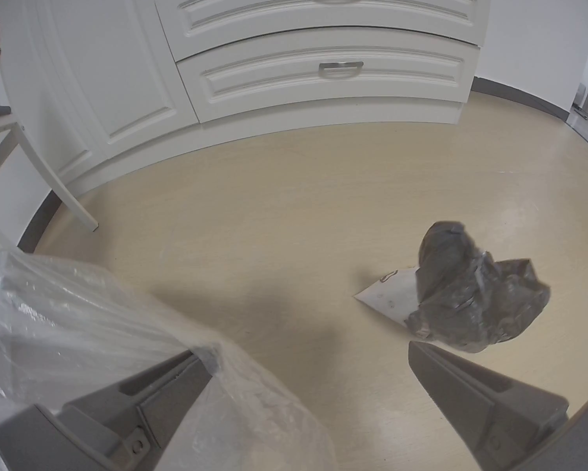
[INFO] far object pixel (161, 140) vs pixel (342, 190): Pixel (161, 140)
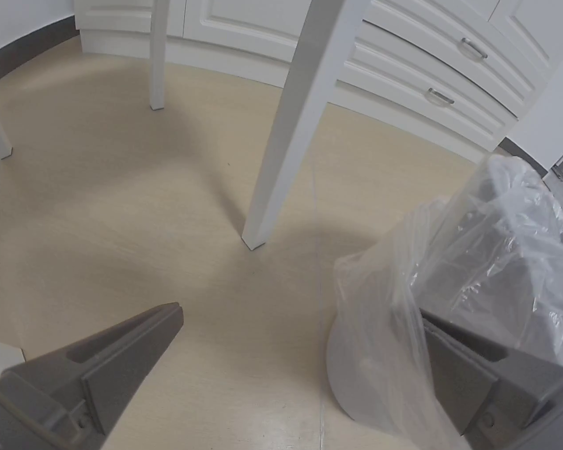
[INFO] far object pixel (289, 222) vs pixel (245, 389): Pixel (289, 222)
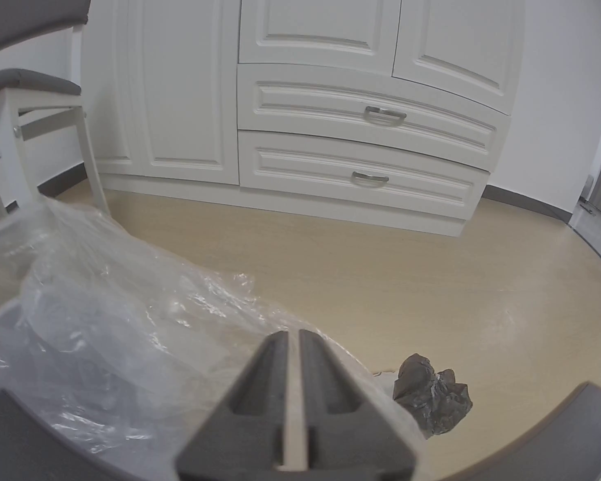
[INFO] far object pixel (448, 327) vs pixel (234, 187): Pixel (234, 187)
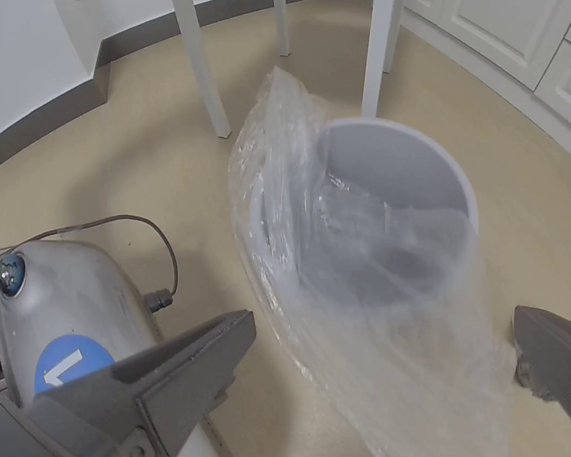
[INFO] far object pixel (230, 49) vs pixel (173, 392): Pixel (230, 49)
